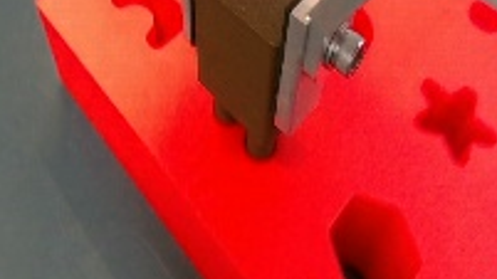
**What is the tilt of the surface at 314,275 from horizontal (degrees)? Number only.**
1

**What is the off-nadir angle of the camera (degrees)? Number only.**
36

